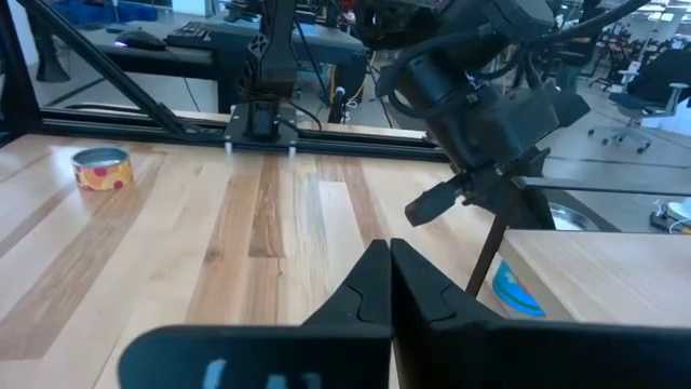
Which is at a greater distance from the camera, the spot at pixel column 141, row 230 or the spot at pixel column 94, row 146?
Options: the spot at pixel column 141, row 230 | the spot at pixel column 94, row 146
the spot at pixel column 94, row 146
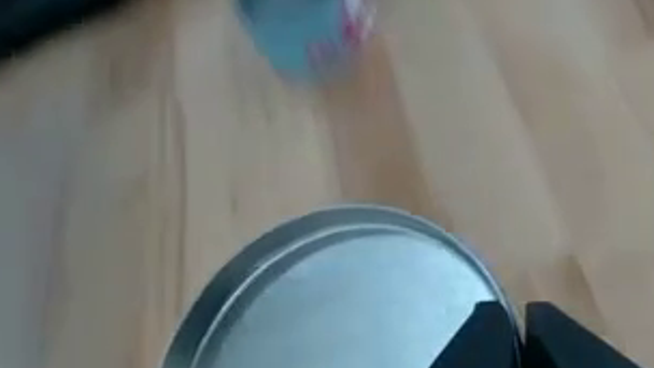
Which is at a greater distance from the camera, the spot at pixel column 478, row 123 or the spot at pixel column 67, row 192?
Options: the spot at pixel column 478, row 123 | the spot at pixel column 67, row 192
the spot at pixel column 67, row 192
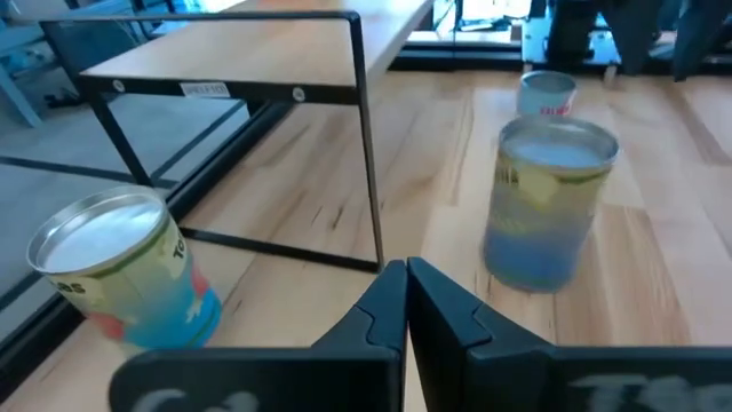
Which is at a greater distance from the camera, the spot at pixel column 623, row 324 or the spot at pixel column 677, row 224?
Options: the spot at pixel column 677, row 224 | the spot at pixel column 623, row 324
the spot at pixel column 677, row 224
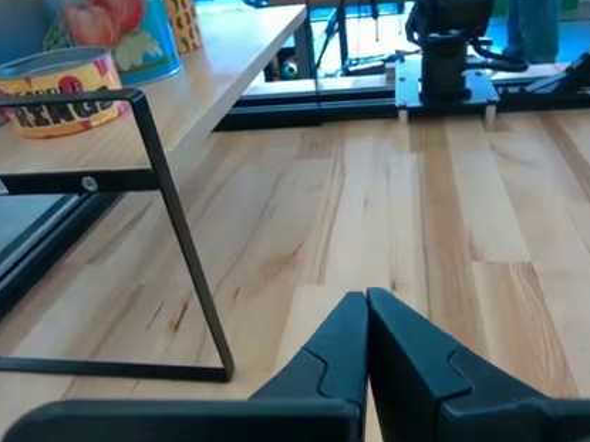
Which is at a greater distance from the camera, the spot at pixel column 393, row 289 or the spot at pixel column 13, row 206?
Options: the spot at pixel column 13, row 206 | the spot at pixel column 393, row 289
the spot at pixel column 13, row 206
